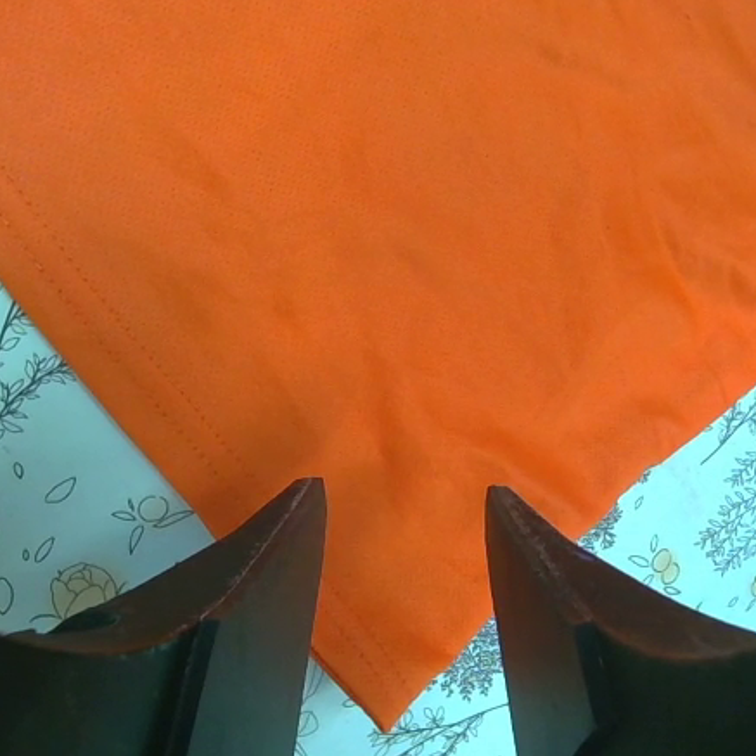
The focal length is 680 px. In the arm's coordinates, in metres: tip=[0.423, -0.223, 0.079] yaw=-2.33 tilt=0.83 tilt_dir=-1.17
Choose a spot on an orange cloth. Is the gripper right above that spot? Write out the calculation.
Orange cloth: at (412, 249)
Spot straight below the gripper: (330, 455)
Error right in the picture ~ 0.026 m
Error up in the picture ~ 0.060 m
Picture right, in the arm's axes = (cos(yaw), sin(yaw)) = (cos(-2.33), sin(-2.33)) = (-0.688, -0.725)
Picture up, in the arm's axes = (-sin(yaw), cos(yaw)) = (0.725, -0.688)
Move = error right * picture right + error up * picture up = 0.026 * (-0.688, -0.725) + 0.060 * (0.725, -0.688) = (0.026, -0.060) m
Target = tip + move = (0.423, -0.223) + (0.026, -0.060) = (0.449, -0.283) m
Distance to move = sqrt(0.026**2 + (-0.060)**2) = 0.065 m
Lined up (within 0.02 m)? 0.065 >= 0.02, so no
